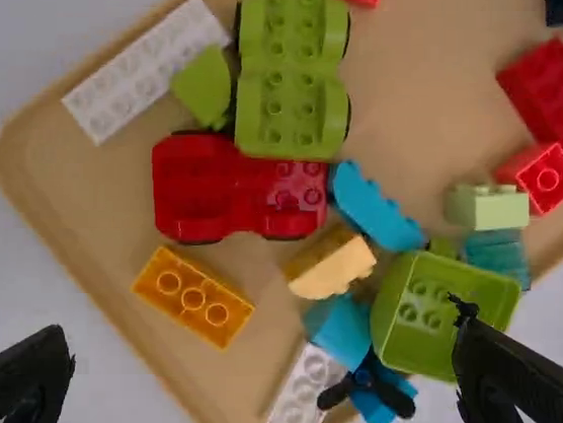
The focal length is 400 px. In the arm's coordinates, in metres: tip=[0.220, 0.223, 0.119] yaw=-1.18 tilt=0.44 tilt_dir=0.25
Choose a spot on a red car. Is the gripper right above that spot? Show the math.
Red car: pixel (194, 187)
Where the gripper would land: (245, 250)
Gap right in the image ≈ -0.027 m
Gap up in the image ≈ 0.038 m
Image right, in the arm's axes = (cos(yaw), sin(yaw)) = (cos(-1.18), sin(-1.18)) = (0.381, -0.925)
Image up, in the arm's axes = (-sin(yaw), cos(yaw)) = (0.925, 0.381)
Move = gap right · image right + gap up · image up = -0.027 · (0.381, -0.925) + 0.038 · (0.925, 0.381) = (0.025, 0.039) m
Target = tip + move = (0.220, 0.223) + (0.025, 0.039) = (0.245, 0.262) m
Distance to move = √(0.025² + 0.039²) = 0.046 m
Lined up (within 0.02 m)? 0.046 ≥ 0.02, so no
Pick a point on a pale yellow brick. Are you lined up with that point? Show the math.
Pale yellow brick: pixel (329, 263)
Where the gripper would land: (245, 250)
Gap right in the image ≈ 0.044 m
Gap up in the image ≈ -0.003 m
Image right, in the arm's axes = (cos(yaw), sin(yaw)) = (cos(-1.18), sin(-1.18)) = (0.381, -0.925)
Image up, in the arm's axes = (-sin(yaw), cos(yaw)) = (0.925, 0.381)
Move = gap right · image right + gap up · image up = 0.044 · (0.381, -0.925) + (-0.003) · (0.925, 0.381) = (0.014, -0.042) m
Target = tip + move = (0.220, 0.223) + (0.014, -0.042) = (0.234, 0.181) m
Distance to move = √(0.014² + (-0.042)²) = 0.044 m
Lined up (within 0.02 m)? 0.044 ≥ 0.02, so no
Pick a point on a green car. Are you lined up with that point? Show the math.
Green car: pixel (292, 69)
Where the gripper would land: (245, 250)
Gap right in the image ≈ 0.023 m
Gap up in the image ≈ 0.099 m
Image right, in the arm's axes = (cos(yaw), sin(yaw)) = (cos(-1.18), sin(-1.18)) = (0.381, -0.925)
Image up, in the arm's axes = (-sin(yaw), cos(yaw)) = (0.925, 0.381)
Move = gap right · image right + gap up · image up = 0.023 · (0.381, -0.925) + 0.099 · (0.925, 0.381) = (0.100, 0.016) m
Target = tip + move = (0.220, 0.223) + (0.100, 0.016) = (0.320, 0.239) m
Distance to move = √(0.100² + 0.016²) = 0.101 m
Lined up (within 0.02 m)? 0.101 ≥ 0.02, so no
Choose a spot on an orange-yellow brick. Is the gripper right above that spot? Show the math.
Orange-yellow brick: pixel (192, 296)
Where the gripper would land: (245, 250)
Gap right in the image ≈ -0.031 m
Gap up in the image ≈ -0.023 m
Image right, in the arm's axes = (cos(yaw), sin(yaw)) = (cos(-1.18), sin(-1.18)) = (0.381, -0.925)
Image up, in the arm's axes = (-sin(yaw), cos(yaw)) = (0.925, 0.381)
Move = gap right · image right + gap up · image up = -0.031 · (0.381, -0.925) + (-0.023) · (0.925, 0.381) = (-0.033, 0.020) m
Target = tip + move = (0.220, 0.223) + (-0.033, 0.020) = (0.187, 0.243) m
Distance to move = √((-0.033)² + 0.020²) = 0.039 m
Lined up (within 0.02 m)? 0.039 ≥ 0.02, so no
